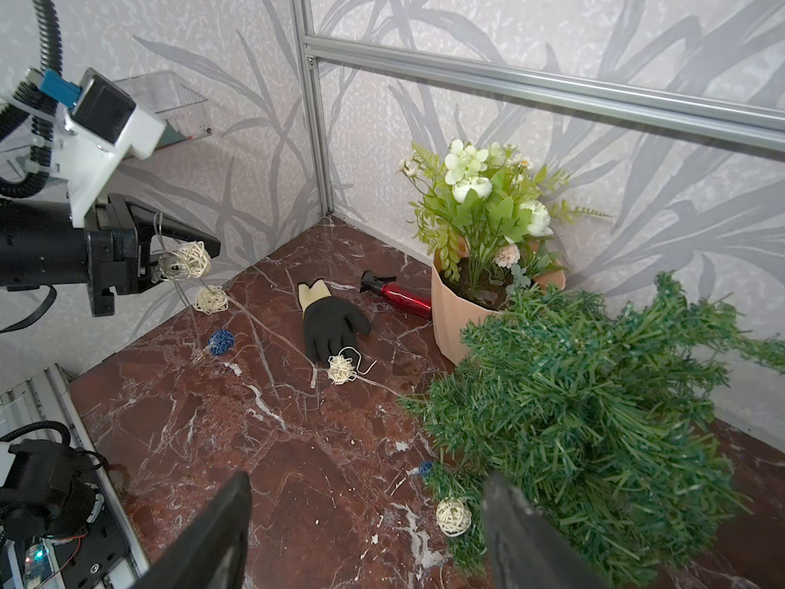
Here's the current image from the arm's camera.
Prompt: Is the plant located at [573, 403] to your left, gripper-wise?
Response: No.

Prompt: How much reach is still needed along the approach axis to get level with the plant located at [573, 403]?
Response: Measured along the approach axis, the fingertips are short of the plant located at [573, 403] by 0.129 meters.

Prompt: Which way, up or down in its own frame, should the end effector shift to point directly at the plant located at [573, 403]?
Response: In the gripper's own frame, pointing straight at the plant located at [573, 403] requires the gripper to move down.

